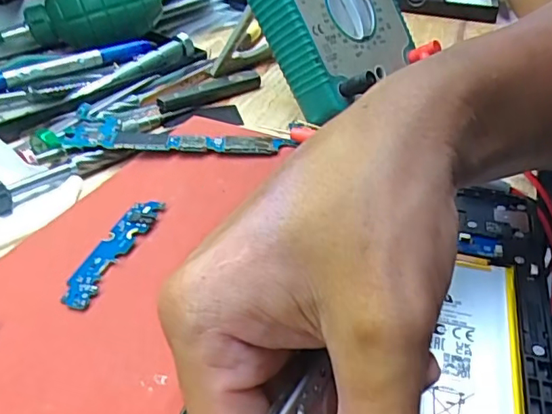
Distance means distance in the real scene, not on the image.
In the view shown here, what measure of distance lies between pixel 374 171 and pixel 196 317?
58 millimetres

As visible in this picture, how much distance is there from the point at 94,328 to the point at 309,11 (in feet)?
0.726

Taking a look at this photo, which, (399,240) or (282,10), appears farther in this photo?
(282,10)

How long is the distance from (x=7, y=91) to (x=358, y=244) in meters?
0.329

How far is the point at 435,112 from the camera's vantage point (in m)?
0.153

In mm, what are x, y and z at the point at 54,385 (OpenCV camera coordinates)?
(-76, 62, 194)

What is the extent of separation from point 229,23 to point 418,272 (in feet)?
1.427

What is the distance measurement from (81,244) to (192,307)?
13.6 cm

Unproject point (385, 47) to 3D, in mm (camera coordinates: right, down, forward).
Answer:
(75, -109, 367)

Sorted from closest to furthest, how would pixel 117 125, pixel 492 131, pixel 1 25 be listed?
pixel 492 131 < pixel 117 125 < pixel 1 25

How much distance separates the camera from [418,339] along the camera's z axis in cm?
12.6

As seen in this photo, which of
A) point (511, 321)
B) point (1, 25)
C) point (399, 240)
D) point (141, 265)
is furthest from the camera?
point (1, 25)

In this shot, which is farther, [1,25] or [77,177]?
[1,25]

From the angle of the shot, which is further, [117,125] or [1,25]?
[1,25]

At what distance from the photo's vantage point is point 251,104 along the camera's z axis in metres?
0.392

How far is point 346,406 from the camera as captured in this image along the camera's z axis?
0.428ft

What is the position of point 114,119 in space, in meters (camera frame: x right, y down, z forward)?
(-0.099, -0.054, 0.344)

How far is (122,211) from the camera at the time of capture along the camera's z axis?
27.4 centimetres

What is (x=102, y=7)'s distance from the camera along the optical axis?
0.412 m

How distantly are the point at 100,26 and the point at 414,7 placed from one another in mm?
339

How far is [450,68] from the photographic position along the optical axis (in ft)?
0.536

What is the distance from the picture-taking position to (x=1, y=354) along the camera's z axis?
0.204m

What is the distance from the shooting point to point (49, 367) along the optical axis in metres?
0.200
